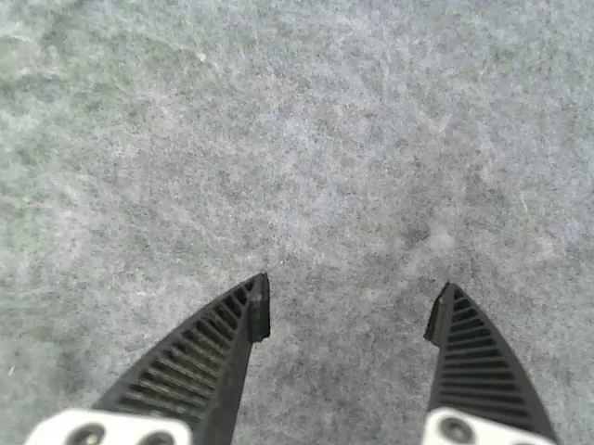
**Question:** The surface at [487, 126] vs the surface at [157, 213], which is nearer the lens?
**Answer:** the surface at [157, 213]

**Question:** The surface at [116, 184] vs the surface at [169, 391], which is nearer the lens?
**Answer:** the surface at [169, 391]

**Question:** Depth estimate for the surface at [134, 72], please. Give it in centimetres.
**Answer:** approx. 16.3 centimetres

**Question:** Depth estimate for the surface at [311, 180], please. Give it in centimetres.
**Answer:** approx. 16.9 centimetres

**Question:** How far is it from the surface at [169, 391] over to the surface at [311, 180] in centimetres?
**Answer:** approx. 10.5 centimetres

**Question:** How far away from the viewer does the surface at [65, 96] sit in centimetres?
**Answer:** approx. 15.5 centimetres

